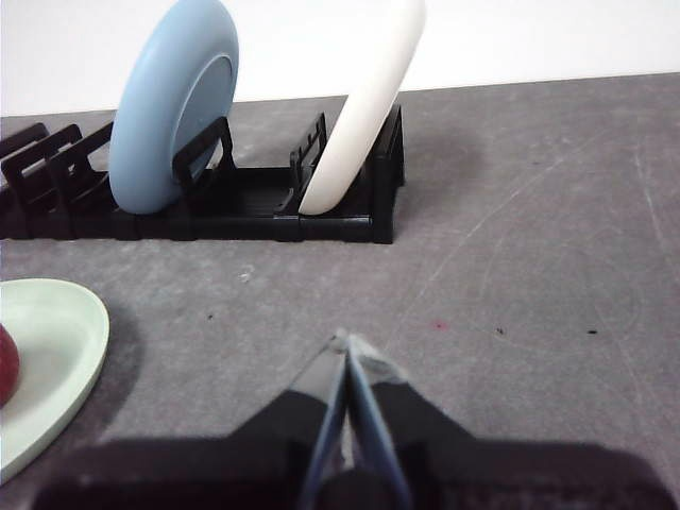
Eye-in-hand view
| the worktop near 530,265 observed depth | 34.5cm. |
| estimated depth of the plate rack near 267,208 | 45.2cm. |
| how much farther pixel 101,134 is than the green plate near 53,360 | 14.5cm. |
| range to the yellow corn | Not in this picture. |
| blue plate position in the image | 175,101 |
